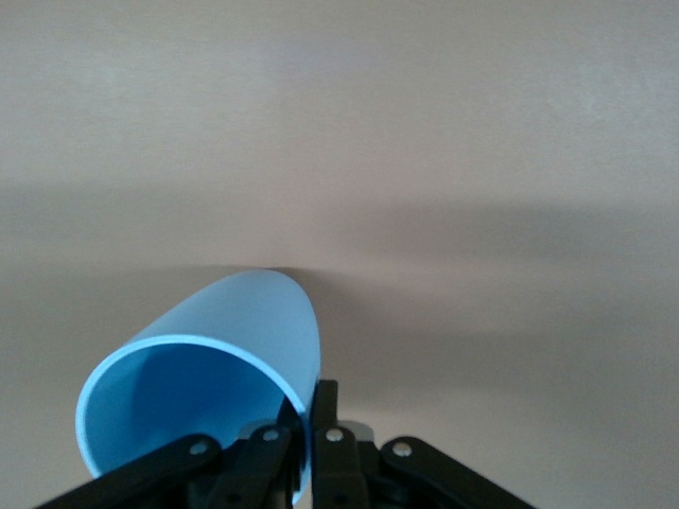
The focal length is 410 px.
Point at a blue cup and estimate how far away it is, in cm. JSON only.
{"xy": [213, 368], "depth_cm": 19.6}
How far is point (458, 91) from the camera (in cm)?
20.9
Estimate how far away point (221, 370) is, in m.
0.20
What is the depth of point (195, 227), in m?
0.23
